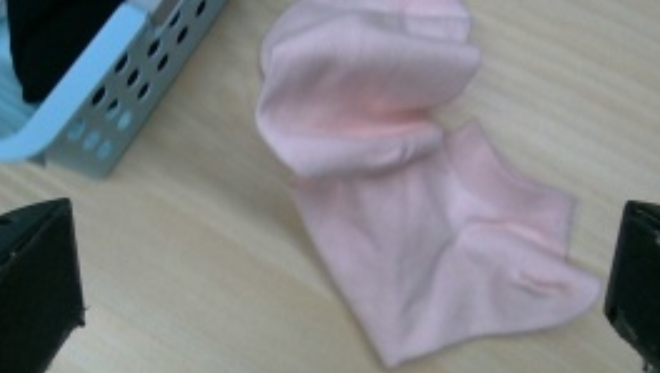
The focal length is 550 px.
- The pink sock at (413, 209) or the spot at pixel (56, 93): which one is farther away from the camera?
- The pink sock at (413, 209) is deeper.
- Please report the distance between the lens and the spot at pixel (628, 146).
- 25.4 centimetres or so.
- distance the pink sock at (413, 209) and the spot at pixel (323, 221)
- Somewhere around 4.0 centimetres.
- what depth is the spot at pixel (166, 204) at
- 24.3 centimetres or so.
- Say the depth of the spot at pixel (323, 221).
- Depth: 24.3 centimetres.
- how about the spot at pixel (518, 279), is it farther than 20 centimetres from the camera
(Y/N)
- Y
- What's the camera's distance to the spot at pixel (516, 58)?
- I'd say 26.0 centimetres.
